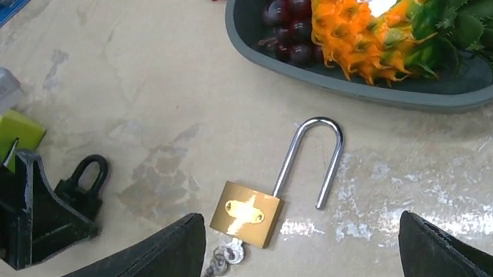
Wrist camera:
Q1. If a scanner moves across this frame right to left, which of the black padlock seen at (83,200) or the brass padlock seen at (246,215) gets scanned earlier? Answer in JSON.
A1. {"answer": "the brass padlock"}

Q2. Suppose a hand passes sideways just in front of the lens, blocking the brass padlock seen at (246,215) earlier than the black padlock seen at (83,200). From which side, left or right, did it enter? Answer in JSON.
A2. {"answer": "right"}

Q3. If the photo were rotated 180 degrees, which side would the dark tray seen at (430,95) end up on, right or left? Answer in JSON.
A3. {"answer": "left"}

